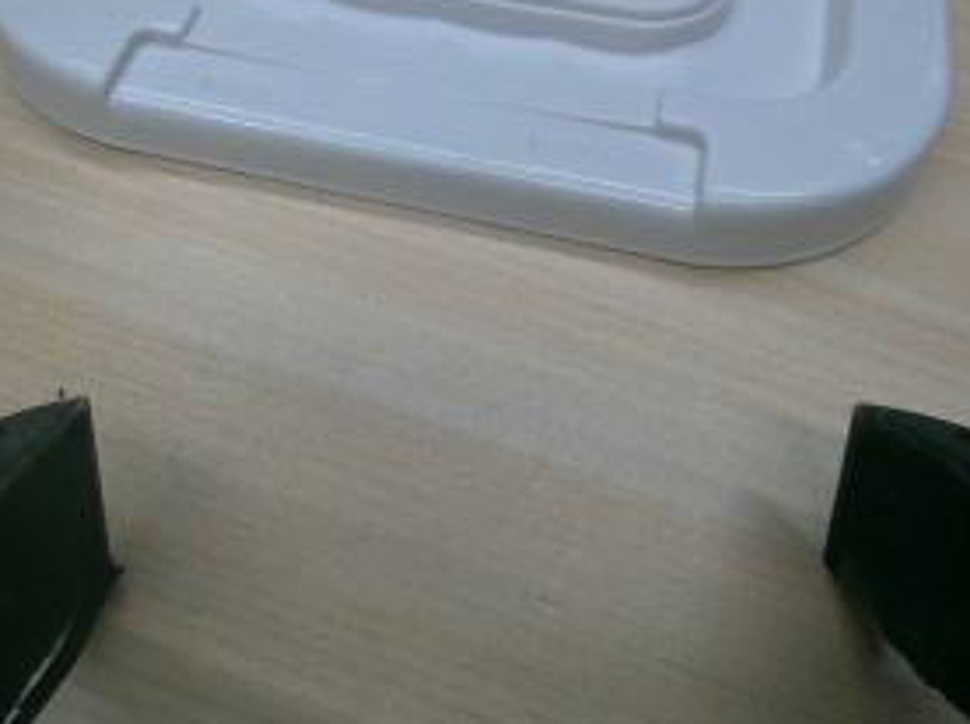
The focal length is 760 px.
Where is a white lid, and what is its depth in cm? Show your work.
Position in the image: (670, 106)
Edges: (47, 111), (943, 111)
Size in pixels = 943 - 47 = 896 px
True size ~ 14.4 cm
Distance from the camera = focal length * true size / size in pixels = 760 * 14.4 / 896 = 12.2 cm
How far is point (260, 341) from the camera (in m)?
0.112
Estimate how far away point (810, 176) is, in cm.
11.0
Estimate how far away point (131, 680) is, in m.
0.091
